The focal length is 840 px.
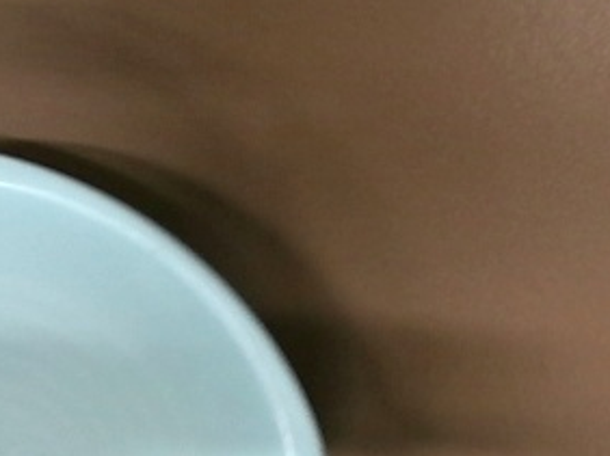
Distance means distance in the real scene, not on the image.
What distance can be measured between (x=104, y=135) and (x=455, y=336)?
94 mm

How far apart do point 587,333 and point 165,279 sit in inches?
3.91

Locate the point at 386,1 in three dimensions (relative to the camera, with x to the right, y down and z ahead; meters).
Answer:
(0.017, -0.048, 0.177)

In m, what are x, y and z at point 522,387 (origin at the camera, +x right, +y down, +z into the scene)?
(0.052, 0.038, 0.200)

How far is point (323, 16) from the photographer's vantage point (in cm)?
18.0

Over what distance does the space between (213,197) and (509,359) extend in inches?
3.14

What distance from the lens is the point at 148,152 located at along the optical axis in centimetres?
19.3

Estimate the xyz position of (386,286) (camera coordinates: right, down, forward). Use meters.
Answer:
(0.019, 0.014, 0.196)

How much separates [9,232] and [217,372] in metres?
0.060

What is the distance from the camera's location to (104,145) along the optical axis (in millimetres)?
194

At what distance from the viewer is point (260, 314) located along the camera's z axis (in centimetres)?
20.3

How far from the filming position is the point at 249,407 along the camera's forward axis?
0.206 m

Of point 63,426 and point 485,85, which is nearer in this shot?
point 485,85

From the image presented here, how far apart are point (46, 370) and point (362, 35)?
11.4 cm

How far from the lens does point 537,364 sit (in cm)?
19.7

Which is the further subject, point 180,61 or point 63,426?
point 63,426

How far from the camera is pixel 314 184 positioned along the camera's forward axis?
0.191 meters

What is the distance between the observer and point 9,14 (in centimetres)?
18.7

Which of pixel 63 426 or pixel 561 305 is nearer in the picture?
pixel 561 305

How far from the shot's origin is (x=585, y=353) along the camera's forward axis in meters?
0.195
